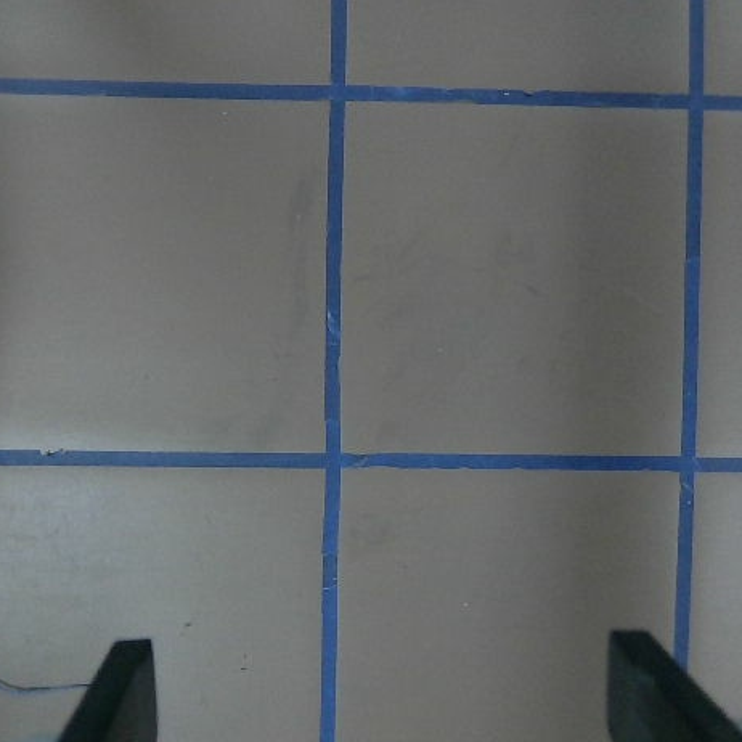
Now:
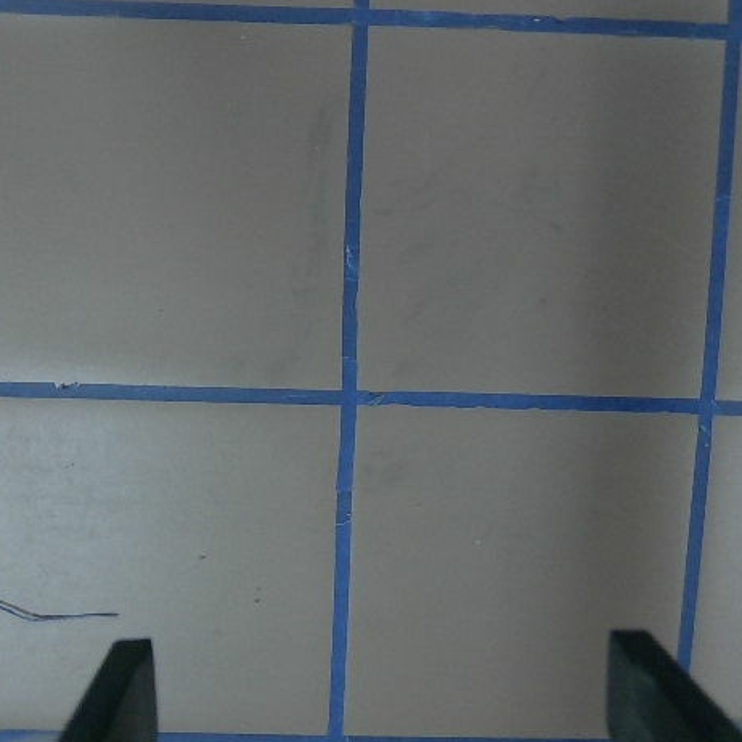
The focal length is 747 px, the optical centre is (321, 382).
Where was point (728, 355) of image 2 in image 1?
[706, 412]
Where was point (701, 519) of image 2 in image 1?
[687, 577]
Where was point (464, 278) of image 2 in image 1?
[444, 341]
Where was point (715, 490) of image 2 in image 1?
[700, 547]
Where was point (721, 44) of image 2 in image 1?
[684, 113]
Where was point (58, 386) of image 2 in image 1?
[44, 453]
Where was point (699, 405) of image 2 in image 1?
[680, 463]
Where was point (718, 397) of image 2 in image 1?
[699, 454]
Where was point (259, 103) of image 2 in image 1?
[241, 176]
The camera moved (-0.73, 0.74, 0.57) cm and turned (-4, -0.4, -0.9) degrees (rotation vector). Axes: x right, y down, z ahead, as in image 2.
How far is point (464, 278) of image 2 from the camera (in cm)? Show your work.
In image 1: (444, 341)
Lens distortion: small
Corrected for the turn = (444, 341) rotated by (4, 0.4, 0.9) degrees = (451, 290)
Parallax in x = 451 - 464 = -13 px
Pixels from centre = 451 - 321 = 130 px
Depth = (focal length · move right - pixels from centre · move ahead) / parallax = (747 · (-0.73) - 130 · 0.57) / (-13) = (-545.31 - 74.1) / (-13) = -619.41 / (-13) = 47.6 cm
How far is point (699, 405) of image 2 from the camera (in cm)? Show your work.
In image 1: (680, 463)
Lens distortion: small
Corrected for the turn = (680, 463) rotated by (4, 0.4, 0.9) degrees = (684, 416)
Parallax in x = 684 - 699 = -15 px
Pixels from centre = 684 - 321 = 363 px
Depth = (focal length · move right - pixels from centre · move ahead) / parallax = (747 · (-0.73) - 363 · 0.57) / (-15) = (-545.31 - 206.91) / (-15) = -752.22 / (-15) = 50.1 cm
